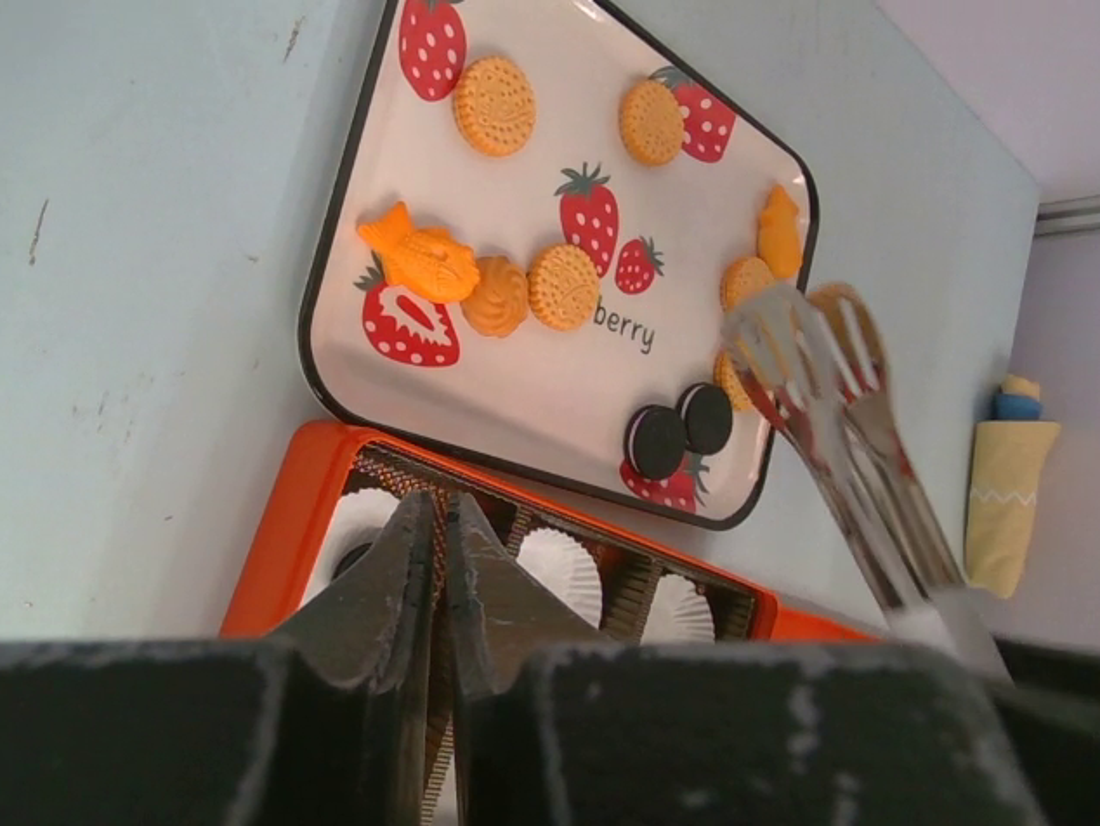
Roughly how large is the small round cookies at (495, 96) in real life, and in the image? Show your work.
True size ≈ 5.0 cm
Edge pixels: (495, 54), (495, 157)
Size in pixels = 157 - 54 = 103 px
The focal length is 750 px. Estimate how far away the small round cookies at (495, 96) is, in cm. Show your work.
Depth = focal length × true size / size in pixels = 750 × 5.0 / 103 = 36.4 cm
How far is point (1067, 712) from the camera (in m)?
0.246
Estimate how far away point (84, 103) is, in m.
0.286
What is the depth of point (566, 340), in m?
0.426
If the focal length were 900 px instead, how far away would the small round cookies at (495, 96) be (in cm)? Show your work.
Depth = focal length × true size / size in pixels = 900 × 5.0 / 103 = 43.7 cm
